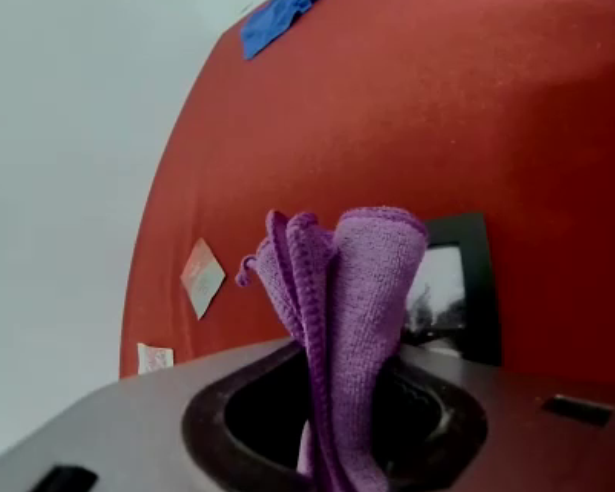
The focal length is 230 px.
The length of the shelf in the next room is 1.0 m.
What's the range from the camera to the point at (143,270)? Reply in plain English. Answer: The picture puts the point at (143,270) at a depth of 36.1cm.
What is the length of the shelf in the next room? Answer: 1.0 m
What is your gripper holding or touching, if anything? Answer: It appears to be holding a bunched-up purple cloth.
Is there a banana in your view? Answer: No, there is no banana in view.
Estimate the distance that separates the purple cloth at (350,276) and the point at (143,270). Reply in plain English. Answer: distance from the purple cloth at (350,276) to the point at (143,270) is roughly 40.9cm
Of the purple cloth at (350,276) and the point at (330,178), is the latter farther from the camera? Reply YES or NO. Answer: YES
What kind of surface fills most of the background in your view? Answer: A red surface
